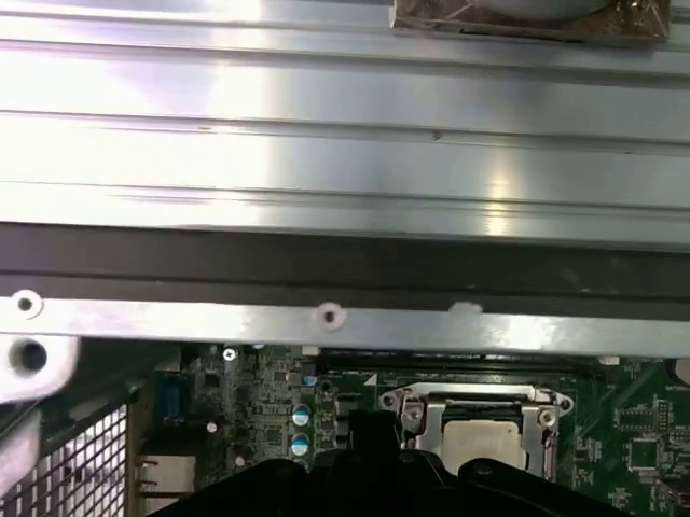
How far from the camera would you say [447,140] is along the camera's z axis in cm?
25.3

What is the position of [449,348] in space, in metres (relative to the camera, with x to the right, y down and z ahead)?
(0.018, 0.014, 0.073)

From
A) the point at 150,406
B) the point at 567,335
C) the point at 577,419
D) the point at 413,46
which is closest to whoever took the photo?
the point at 567,335

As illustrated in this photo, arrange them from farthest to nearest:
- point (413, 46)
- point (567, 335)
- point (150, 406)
point (413, 46) > point (150, 406) > point (567, 335)

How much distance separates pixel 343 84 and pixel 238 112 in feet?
0.204

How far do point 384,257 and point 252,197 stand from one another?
0.188 meters

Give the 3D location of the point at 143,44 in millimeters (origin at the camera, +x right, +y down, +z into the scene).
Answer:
(-113, -125, 241)

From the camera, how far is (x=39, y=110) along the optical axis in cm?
24.3

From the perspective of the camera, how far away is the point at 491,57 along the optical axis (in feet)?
0.812

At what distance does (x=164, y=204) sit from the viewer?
0.805 feet

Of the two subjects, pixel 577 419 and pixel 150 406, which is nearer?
pixel 150 406

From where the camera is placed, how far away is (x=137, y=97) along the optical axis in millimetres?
243

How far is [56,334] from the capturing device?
0.072 m

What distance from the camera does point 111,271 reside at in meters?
0.071

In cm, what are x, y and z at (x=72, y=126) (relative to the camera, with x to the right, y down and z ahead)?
(-15.5, -7.9, 24.4)

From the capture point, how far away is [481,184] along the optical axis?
25.4 cm

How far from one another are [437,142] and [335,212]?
0.240 ft

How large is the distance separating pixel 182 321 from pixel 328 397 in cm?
16.1

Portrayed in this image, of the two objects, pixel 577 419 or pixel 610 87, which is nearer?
pixel 577 419

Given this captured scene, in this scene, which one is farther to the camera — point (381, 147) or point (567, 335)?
point (381, 147)

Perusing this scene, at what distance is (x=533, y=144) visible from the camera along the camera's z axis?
0.255m

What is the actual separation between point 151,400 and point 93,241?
15.1 centimetres

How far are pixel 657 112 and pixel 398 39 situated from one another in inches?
6.35
